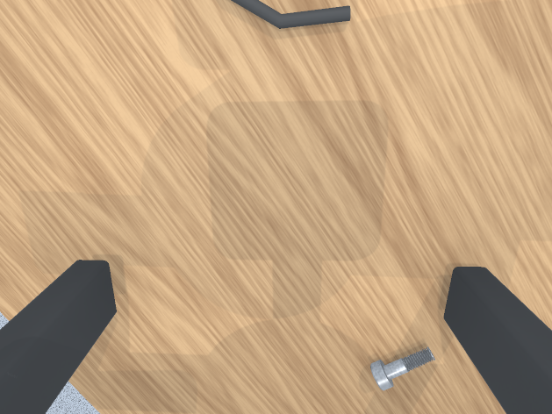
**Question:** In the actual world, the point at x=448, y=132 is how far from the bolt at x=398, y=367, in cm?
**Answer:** 8.1cm

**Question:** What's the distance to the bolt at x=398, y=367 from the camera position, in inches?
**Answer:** 5.0in

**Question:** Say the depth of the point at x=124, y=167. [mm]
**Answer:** 117mm

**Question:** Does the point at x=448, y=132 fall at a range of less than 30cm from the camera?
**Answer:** yes

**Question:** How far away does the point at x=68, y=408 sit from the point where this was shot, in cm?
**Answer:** 135.6cm

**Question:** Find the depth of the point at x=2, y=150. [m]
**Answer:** 0.118m

